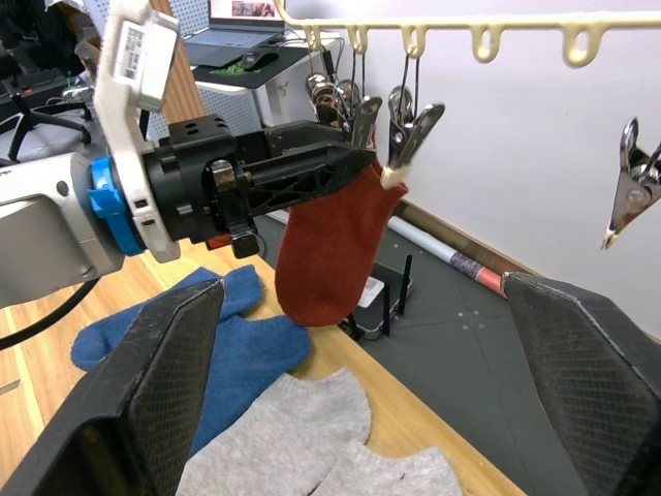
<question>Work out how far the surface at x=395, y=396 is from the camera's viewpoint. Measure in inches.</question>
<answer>12.3in.</answer>
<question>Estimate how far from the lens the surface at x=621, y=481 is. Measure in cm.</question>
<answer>6.4cm.</answer>
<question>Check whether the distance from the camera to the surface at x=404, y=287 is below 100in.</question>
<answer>Yes.</answer>
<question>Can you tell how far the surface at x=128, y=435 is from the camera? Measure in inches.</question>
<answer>2.3in.</answer>
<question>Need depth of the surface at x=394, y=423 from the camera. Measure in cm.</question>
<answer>29.7cm.</answer>
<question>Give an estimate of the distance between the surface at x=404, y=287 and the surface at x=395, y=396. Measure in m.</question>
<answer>0.748m.</answer>
